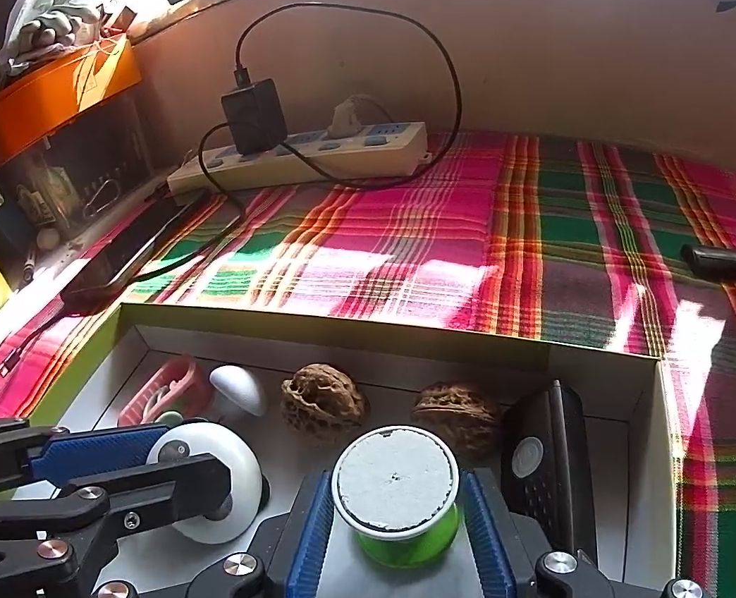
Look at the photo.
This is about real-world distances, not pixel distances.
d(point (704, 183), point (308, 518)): 39.8 cm
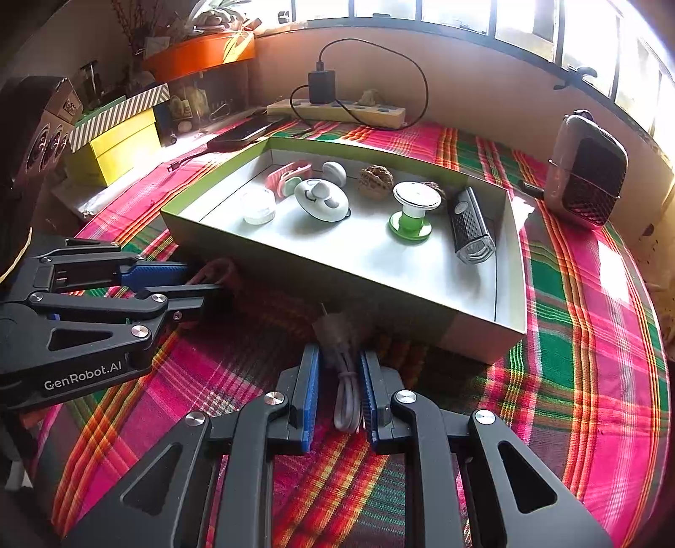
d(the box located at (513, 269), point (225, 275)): 17.5 cm
